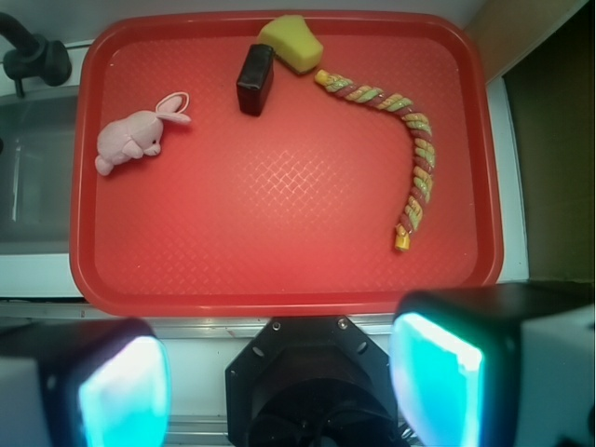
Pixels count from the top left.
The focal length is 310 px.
the half-hidden yellow sponge at (291, 42) aperture needed = 3.9 cm
estimated depth of the black box at (256, 80) = 25.9 cm
the half-hidden yellow sponge at (291, 42) longest dimension = 5.9 cm
